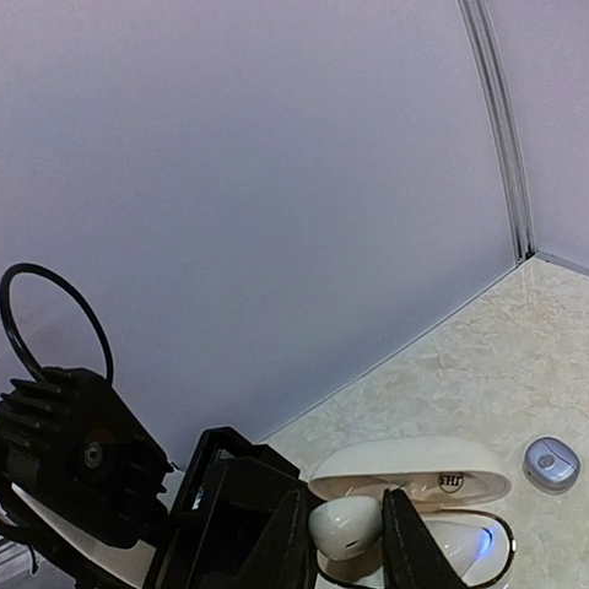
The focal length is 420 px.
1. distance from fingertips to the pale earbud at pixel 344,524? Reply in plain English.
The gap from the gripper tips to the pale earbud at pixel 344,524 is around 1.5 cm.
